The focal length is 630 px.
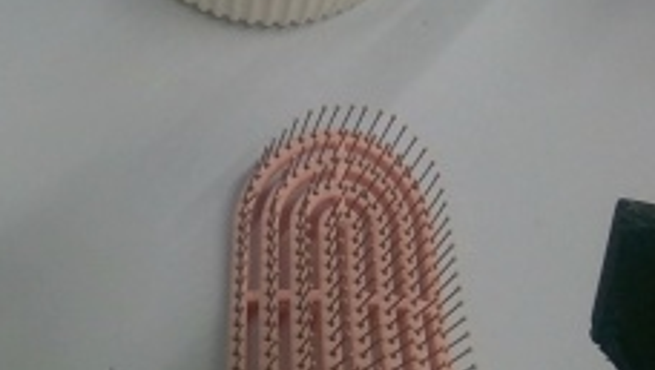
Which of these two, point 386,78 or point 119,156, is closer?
point 119,156

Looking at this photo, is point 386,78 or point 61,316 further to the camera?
point 386,78

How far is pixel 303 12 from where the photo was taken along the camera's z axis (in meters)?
0.268

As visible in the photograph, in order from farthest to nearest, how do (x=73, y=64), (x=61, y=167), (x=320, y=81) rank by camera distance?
(x=320, y=81), (x=73, y=64), (x=61, y=167)

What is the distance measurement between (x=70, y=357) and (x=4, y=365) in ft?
0.067

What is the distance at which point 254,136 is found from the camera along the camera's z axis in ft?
0.809

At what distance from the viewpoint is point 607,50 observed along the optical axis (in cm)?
31.4

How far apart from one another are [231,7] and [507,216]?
0.140 metres

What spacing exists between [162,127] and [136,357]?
0.296 ft

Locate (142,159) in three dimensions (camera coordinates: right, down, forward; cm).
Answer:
(-7.0, -1.0, 23.0)

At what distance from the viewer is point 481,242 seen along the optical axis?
0.244 metres

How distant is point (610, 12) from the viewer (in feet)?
1.078

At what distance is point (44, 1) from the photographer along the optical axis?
260 mm

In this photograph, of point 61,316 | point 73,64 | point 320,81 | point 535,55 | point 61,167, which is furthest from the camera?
point 535,55

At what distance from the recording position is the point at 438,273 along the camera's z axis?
226mm

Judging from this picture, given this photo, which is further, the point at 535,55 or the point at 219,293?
the point at 535,55

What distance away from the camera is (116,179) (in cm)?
22.3

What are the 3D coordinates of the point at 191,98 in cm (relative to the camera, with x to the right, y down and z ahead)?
(-5.6, -3.5, 24.9)

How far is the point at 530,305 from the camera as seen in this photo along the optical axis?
0.234 m

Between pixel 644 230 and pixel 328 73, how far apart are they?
7.78 inches

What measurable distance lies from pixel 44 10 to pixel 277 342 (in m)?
0.177

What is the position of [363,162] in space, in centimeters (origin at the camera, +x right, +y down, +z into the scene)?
(1.2, -0.9, 23.7)

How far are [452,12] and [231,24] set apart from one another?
10.8 cm
